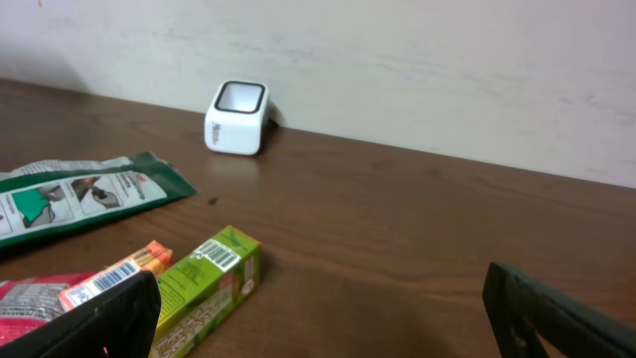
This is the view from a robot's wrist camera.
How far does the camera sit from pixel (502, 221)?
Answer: ~431 millimetres
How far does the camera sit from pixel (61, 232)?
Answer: ~308 millimetres
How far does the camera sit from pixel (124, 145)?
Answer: ~493 millimetres
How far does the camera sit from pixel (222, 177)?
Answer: ~449 millimetres
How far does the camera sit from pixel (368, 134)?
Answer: ~592 millimetres
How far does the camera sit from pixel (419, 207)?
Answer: ~438 millimetres
